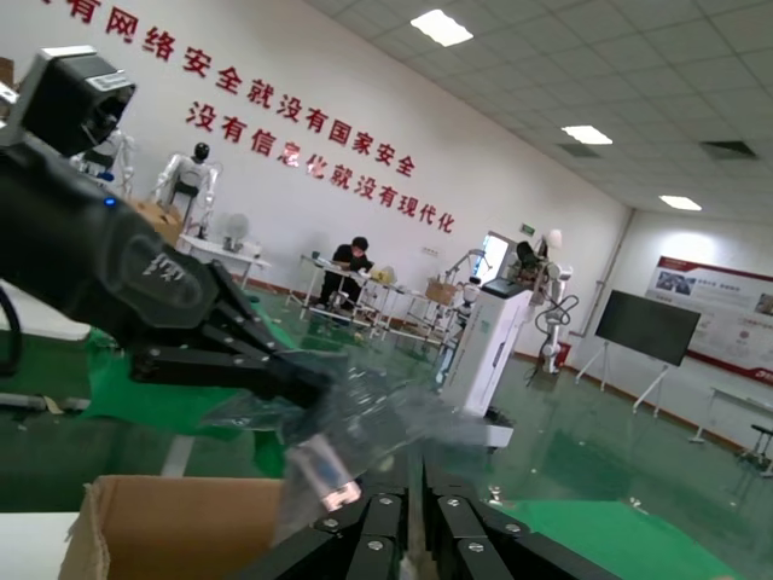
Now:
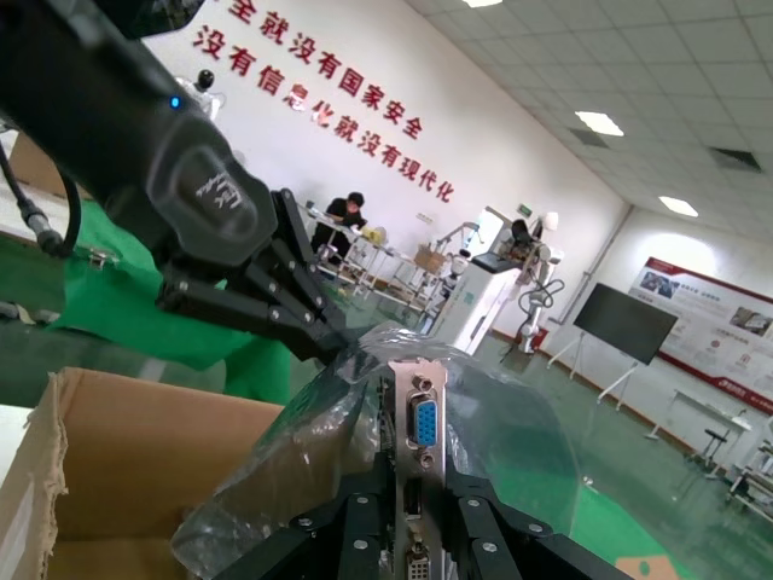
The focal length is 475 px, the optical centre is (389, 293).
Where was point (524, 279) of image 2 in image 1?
[537, 300]
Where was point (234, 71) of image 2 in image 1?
[228, 140]
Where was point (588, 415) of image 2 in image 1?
[626, 426]
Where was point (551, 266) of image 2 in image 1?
[562, 283]
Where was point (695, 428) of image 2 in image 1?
[740, 425]
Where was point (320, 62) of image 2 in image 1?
[308, 118]
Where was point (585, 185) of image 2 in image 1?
[583, 196]
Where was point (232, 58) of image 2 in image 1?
[224, 128]
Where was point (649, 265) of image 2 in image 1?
[661, 265]
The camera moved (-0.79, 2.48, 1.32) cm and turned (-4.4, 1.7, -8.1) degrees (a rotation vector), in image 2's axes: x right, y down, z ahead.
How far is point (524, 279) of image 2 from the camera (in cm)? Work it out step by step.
Match in image 1: (537, 300)
Lens distortion: small
Corrected for the turn = (537, 300) rotated by (4.4, -1.7, 8.1) degrees = (522, 283)
Parallax in y = 283 − 279 = 4 px, too small to triangulate
Estimated depth ≈ 327.2 cm
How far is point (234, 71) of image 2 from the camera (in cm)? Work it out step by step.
Match in image 1: (228, 140)
Lens distortion: small
Corrected for the turn = (228, 140) rotated by (4.4, -1.7, 8.1) degrees = (234, 74)
Parallax in y = 74 − 71 = 3 px, too small to triangulate
Estimated depth ≈ 605.6 cm
